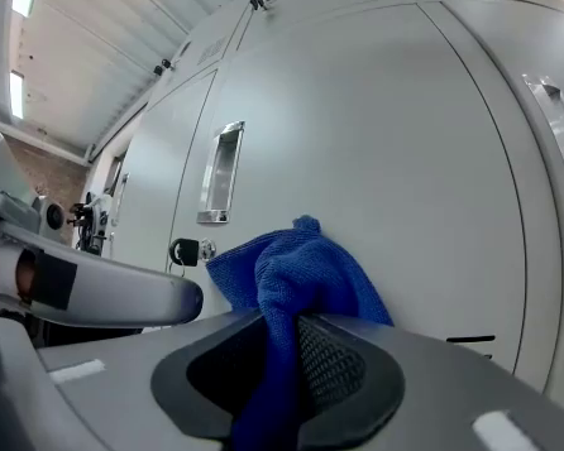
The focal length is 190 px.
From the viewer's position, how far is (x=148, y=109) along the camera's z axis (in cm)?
36.7

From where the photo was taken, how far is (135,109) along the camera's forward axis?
6.026 feet

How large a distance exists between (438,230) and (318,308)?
3.07 inches

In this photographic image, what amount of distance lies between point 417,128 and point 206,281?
195 millimetres

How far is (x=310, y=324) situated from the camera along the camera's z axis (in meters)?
0.086

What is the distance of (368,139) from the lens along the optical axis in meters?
0.115

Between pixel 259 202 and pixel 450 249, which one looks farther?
pixel 259 202

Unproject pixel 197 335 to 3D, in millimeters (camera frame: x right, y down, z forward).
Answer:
(-32, 43, 66)

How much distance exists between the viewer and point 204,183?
18.2cm

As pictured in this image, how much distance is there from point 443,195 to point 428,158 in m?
0.025

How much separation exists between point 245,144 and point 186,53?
18.73 inches

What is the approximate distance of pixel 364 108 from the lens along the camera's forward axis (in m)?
0.119

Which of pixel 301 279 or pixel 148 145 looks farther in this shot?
pixel 148 145

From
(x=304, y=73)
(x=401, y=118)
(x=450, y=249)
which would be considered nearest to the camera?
(x=450, y=249)

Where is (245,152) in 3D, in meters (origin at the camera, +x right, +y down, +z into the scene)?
(-0.033, -0.066, 0.164)

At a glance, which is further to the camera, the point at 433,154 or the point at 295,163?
the point at 295,163

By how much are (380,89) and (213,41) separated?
1.368ft

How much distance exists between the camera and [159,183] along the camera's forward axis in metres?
0.233

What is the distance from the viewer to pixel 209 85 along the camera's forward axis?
0.235 meters

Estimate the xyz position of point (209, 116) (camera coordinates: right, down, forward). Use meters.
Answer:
(-0.092, -0.136, 0.210)

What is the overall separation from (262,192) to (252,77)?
6.25 inches

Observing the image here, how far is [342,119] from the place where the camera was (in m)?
0.126

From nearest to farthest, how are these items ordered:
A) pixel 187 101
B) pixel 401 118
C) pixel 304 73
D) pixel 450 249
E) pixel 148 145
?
1. pixel 450 249
2. pixel 401 118
3. pixel 304 73
4. pixel 187 101
5. pixel 148 145
